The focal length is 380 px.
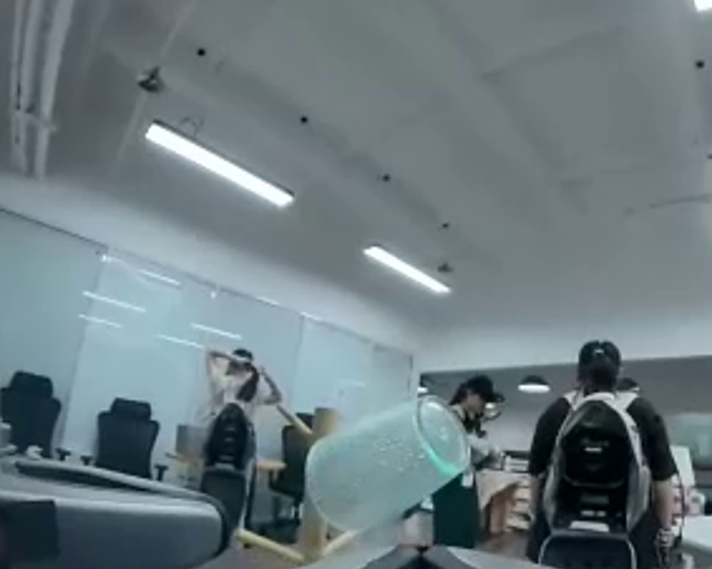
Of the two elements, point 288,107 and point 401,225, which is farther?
point 401,225

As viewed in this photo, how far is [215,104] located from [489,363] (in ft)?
13.994

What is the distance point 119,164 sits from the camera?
11.219ft

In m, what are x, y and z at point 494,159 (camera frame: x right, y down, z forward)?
(1.261, -1.214, 3.434)

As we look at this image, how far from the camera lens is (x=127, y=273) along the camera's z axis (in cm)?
334.7

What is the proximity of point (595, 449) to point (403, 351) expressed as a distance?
442.0cm

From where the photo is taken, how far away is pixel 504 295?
16.089 feet

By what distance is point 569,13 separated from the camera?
202.2 centimetres

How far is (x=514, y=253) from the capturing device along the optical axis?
5.035 meters

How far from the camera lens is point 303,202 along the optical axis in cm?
455.8

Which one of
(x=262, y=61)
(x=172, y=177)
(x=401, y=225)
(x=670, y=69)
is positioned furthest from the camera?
(x=401, y=225)

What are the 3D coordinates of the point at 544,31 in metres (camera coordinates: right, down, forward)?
(1.169, -1.760, 2.201)

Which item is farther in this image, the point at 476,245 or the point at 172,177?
the point at 476,245

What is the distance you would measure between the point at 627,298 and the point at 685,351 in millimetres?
911

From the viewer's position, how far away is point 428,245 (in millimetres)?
4932

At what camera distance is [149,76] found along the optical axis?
2.139m

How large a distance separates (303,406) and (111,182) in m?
2.965
